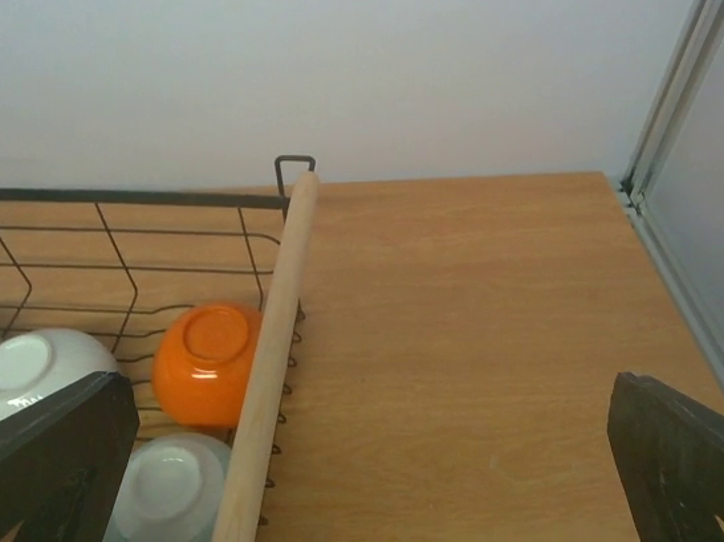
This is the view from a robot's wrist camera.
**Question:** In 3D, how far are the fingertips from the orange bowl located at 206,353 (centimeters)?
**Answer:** 35.3 centimeters

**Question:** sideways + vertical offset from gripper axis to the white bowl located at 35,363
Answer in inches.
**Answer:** left 10.7 inches, down 8.4 inches

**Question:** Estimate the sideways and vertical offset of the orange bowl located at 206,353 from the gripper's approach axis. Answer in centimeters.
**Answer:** left 13.3 centimeters, down 20.5 centimeters

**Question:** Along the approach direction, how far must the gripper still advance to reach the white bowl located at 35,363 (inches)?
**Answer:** 9.8 inches

